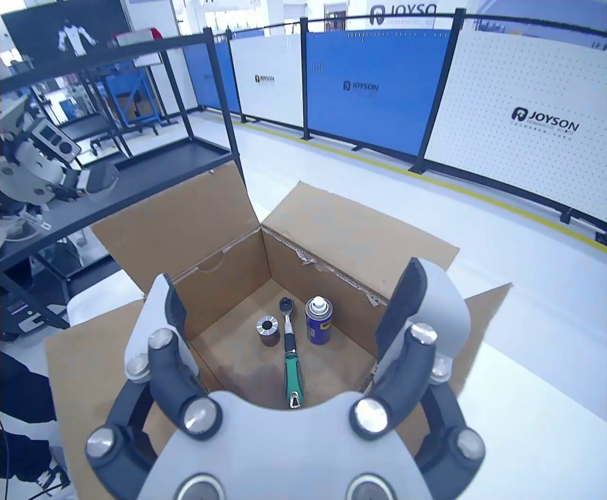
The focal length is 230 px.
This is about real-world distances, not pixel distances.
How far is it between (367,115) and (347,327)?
2.451 metres

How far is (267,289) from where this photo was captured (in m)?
0.510

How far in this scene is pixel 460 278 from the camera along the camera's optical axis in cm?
123.3

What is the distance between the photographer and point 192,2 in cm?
295.9

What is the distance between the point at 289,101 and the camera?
2.833 m

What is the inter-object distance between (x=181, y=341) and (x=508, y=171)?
237.1 cm

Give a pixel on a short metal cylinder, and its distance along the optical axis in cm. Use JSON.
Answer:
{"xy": [268, 331], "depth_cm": 39.1}

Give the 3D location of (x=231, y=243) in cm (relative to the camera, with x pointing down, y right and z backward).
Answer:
(-0.3, -11.7, -40.3)

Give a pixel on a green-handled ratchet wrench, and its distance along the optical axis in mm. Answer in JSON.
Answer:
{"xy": [289, 350], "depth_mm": 394}

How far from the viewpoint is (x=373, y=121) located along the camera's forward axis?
7.409ft

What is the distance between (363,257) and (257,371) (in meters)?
0.264

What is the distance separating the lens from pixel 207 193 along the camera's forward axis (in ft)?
1.183

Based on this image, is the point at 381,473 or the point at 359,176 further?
the point at 359,176

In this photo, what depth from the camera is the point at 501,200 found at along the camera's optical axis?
1.691 metres

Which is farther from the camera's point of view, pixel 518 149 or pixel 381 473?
pixel 518 149

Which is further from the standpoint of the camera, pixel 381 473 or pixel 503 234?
pixel 503 234

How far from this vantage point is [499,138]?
159.6 centimetres

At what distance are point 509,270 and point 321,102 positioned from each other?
94.94 inches

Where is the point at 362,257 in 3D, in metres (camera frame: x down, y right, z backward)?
(0.019, 0.098, -0.348)

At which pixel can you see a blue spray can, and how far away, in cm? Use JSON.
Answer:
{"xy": [317, 321], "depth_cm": 35.2}
